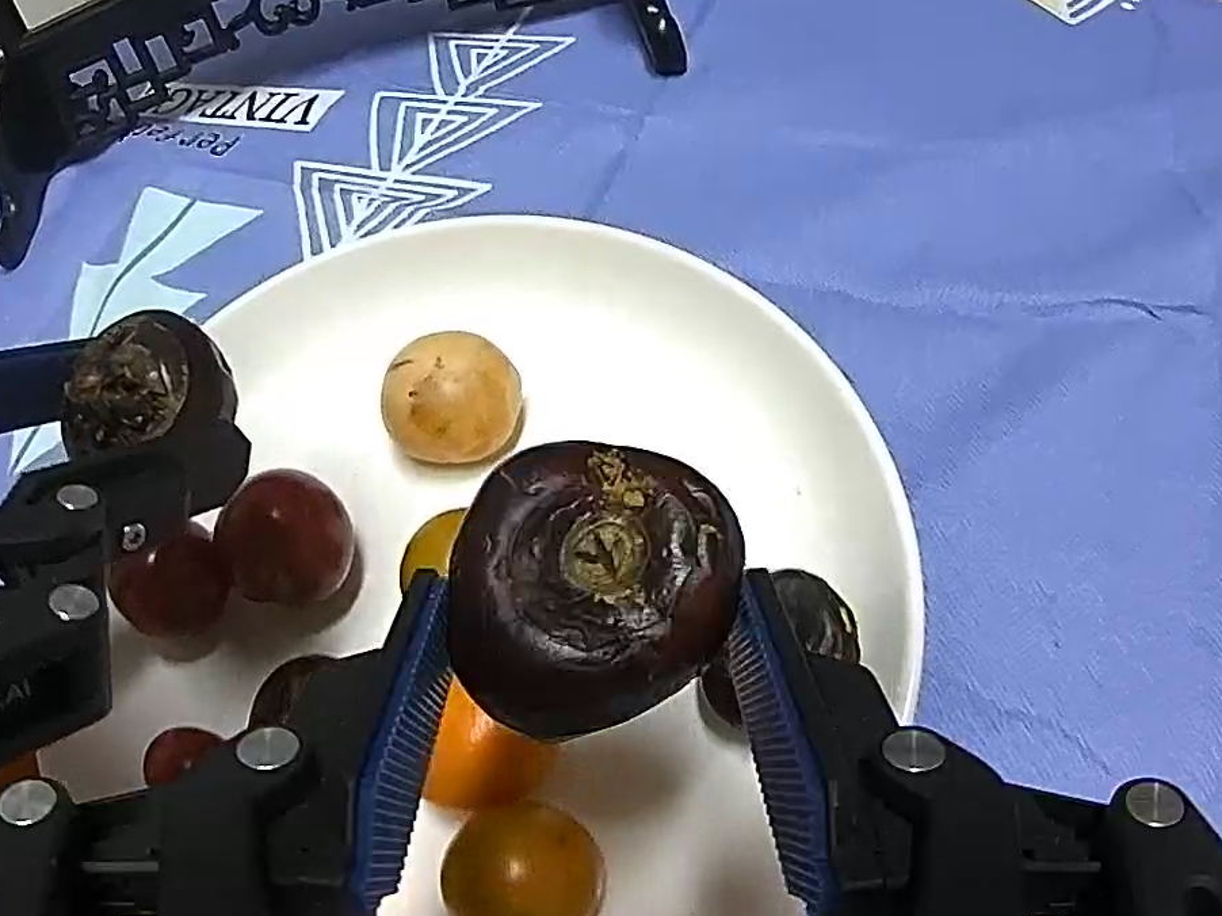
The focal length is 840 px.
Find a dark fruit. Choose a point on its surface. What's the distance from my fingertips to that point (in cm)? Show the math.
Where the fingertips would meet: at (601, 610), depth: about 12.9 cm
Dark fruit: at (592, 573), depth: about 11.3 cm
Ahead = object depth - fingertip depth = 11.3 - 12.9 = -1.6 cm
Right of the fingertips: about -0.1 cm
Down from the fingertips: about -1.0 cm
Straight-line distance = sqrt(ahead^2 + right^2 + down^2) = sqrt((-1.6)^2 + (-0.1)^2 + (-1.0)^2) = 1.9 cm
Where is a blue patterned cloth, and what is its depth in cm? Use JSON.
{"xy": [1149, 305], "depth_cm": 25.4}
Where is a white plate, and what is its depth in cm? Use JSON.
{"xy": [630, 342], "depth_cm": 26.4}
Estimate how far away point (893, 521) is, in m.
0.198
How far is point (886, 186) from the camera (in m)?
0.313
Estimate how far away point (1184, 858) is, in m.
0.053
